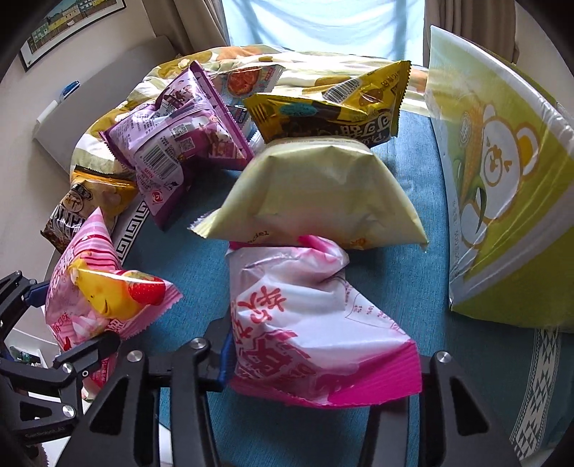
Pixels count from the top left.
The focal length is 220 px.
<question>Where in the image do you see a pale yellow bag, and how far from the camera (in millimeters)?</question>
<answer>(316,194), 95 mm</answer>
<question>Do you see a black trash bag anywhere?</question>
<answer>no</answer>
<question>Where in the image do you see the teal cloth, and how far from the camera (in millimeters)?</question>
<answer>(201,287), 146 mm</answer>
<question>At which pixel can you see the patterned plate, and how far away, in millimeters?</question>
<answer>I don't see a patterned plate.</answer>
